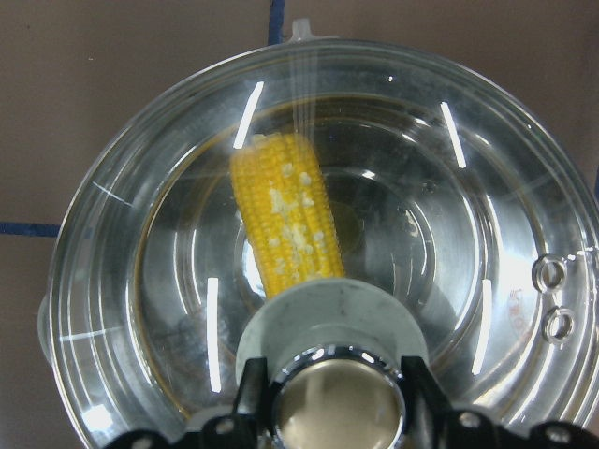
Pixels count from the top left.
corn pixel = [285, 219]
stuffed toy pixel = Not in the image
